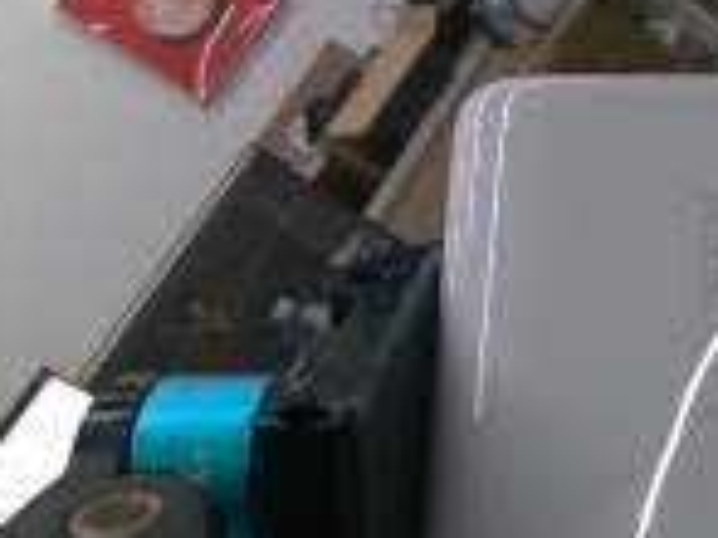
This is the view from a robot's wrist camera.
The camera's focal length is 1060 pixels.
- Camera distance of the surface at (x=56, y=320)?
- 3.30 m
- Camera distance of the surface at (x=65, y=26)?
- 3.50 m
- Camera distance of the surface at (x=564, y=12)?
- 2.29 m
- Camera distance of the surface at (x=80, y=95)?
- 3.46 m
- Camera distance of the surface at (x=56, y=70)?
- 3.47 m
